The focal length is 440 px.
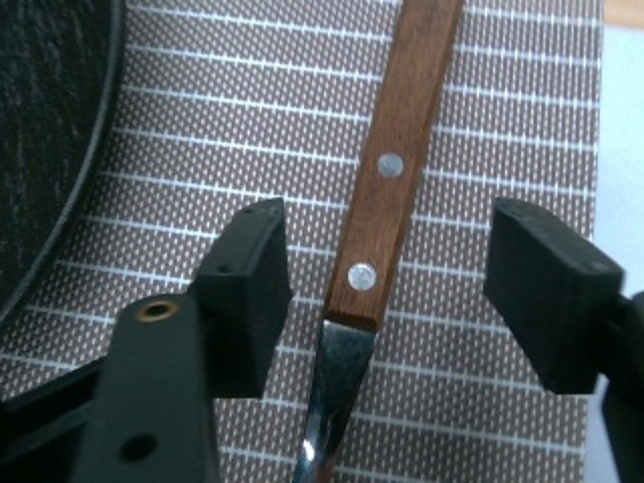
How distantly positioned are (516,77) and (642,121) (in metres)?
0.04

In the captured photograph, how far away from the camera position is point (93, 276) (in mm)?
119

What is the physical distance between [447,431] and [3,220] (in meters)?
0.12

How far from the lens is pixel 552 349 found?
72 millimetres

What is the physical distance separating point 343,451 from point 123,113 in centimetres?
10.8

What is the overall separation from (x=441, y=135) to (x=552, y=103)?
32 millimetres

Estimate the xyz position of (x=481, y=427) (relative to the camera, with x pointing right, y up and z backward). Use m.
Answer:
(0.038, -0.045, -0.101)

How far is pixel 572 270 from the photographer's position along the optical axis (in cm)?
6.5

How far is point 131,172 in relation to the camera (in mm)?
124

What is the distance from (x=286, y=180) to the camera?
0.12 meters

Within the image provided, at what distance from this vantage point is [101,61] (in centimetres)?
10.4

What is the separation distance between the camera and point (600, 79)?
11.5 centimetres

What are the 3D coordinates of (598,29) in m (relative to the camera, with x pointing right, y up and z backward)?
(0.079, 0.061, -0.118)

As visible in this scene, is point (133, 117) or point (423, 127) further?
point (133, 117)

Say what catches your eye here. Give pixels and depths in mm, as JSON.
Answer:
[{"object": "wooden-handled utensil", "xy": [405, 121], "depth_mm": 104}, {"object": "striped placemat", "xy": [494, 111], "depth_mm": 117}, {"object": "dark round plate", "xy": [1, 129], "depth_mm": 115}]

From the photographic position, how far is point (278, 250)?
9.1 centimetres

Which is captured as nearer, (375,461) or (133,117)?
(375,461)
